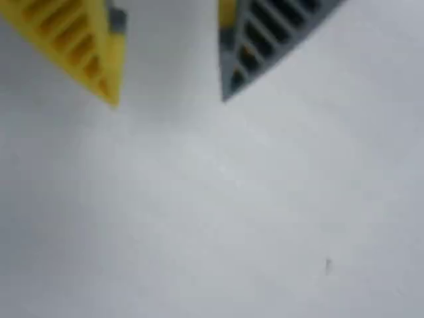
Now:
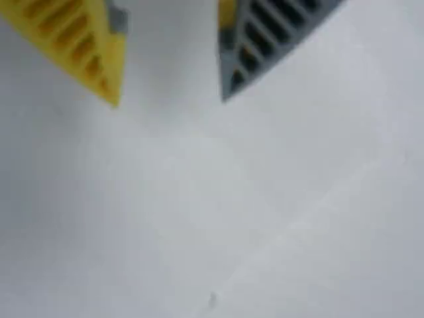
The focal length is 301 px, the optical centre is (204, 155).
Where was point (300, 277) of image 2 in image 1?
[268, 277]
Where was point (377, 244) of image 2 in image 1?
[338, 228]
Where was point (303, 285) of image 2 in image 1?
[272, 284]
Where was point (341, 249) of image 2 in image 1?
[304, 241]
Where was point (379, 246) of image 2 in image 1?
[341, 230]
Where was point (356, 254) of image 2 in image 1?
[319, 242]
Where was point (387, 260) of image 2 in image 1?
[350, 243]
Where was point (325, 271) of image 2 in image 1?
[292, 266]
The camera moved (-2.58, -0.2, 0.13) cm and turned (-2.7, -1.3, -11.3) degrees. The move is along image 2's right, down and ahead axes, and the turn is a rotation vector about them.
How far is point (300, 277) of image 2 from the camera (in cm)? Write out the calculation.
Same point in image 1: (268, 277)
Lens distortion: small
Corrected for the turn = (268, 277) rotated by (2.7, 1.3, 11.3) degrees = (250, 272)
Parallax in x = 250 - 300 = -50 px
Pixels from centre = 250 - 204 = 46 px
Depth = (focal length * move right - pixels from centre * move ahead) / parallax = (301 * (-2.58) - 46 * 0.13) / (-50) = (-776.58 - 5.98) / (-50) = -782.56 / (-50) = 15.7 cm
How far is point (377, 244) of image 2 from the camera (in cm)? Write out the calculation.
Same point in image 1: (338, 228)
Lens distortion: small
Corrected for the turn = (338, 228) rotated by (2.7, 1.3, 11.3) degrees = (329, 239)
Parallax in x = 329 - 377 = -48 px
Pixels from centre = 329 - 204 = 125 px
Depth = (focal length * move right - pixels from centre * move ahead) / parallax = (301 * (-2.58) - 125 * 0.13) / (-48) = (-776.58 - 16.25) / (-48) = -792.83 / (-48) = 16.5 cm
